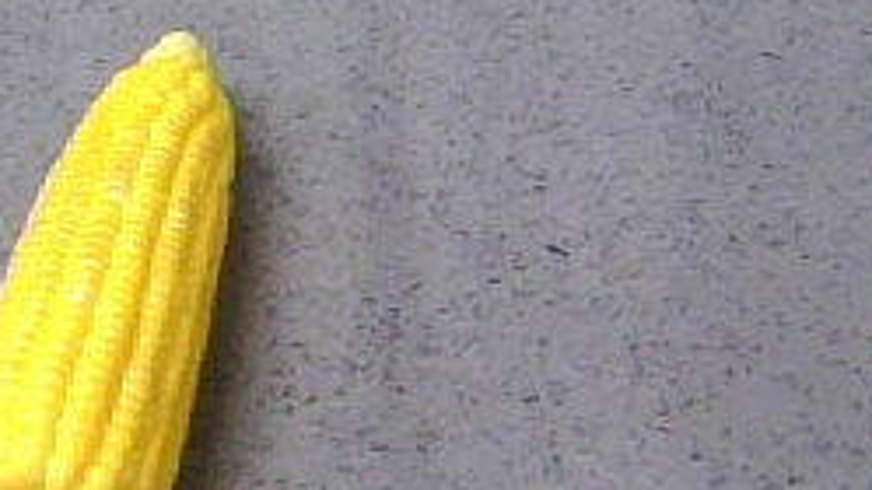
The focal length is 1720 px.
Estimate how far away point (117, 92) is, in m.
0.442
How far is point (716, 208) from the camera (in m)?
0.451
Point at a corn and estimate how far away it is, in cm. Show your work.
Pixel: (96, 320)
Edge pixels: (3, 283), (209, 351)
Size in the image = sqrt((209 - 3)^2 + (351 - 283)^2) = 217 px
Actual size: about 4.9 cm
Distance from the camera = focal length * actual size / size in the image = 1720 * 4.9 / 217 = 38.8 cm
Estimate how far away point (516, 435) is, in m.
0.391
